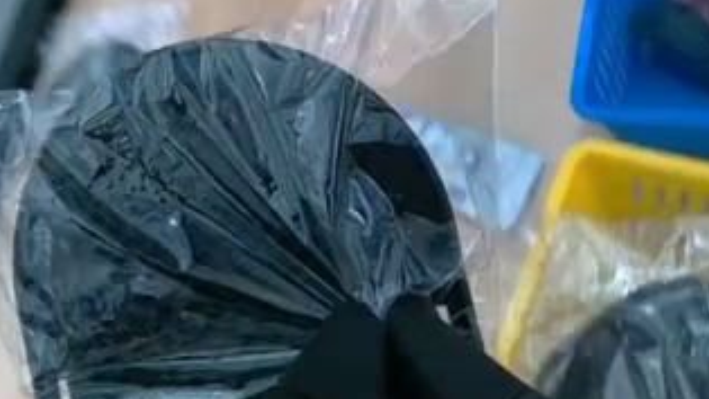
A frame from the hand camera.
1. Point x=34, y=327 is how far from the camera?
0.113 m, roughly.
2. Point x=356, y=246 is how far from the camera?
0.110 m, roughly.
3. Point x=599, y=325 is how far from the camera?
0.195 m, roughly.
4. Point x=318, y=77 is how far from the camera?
0.116 m, roughly.
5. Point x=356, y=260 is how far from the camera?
0.109 m, roughly.
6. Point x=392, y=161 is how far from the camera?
0.113 m, roughly.
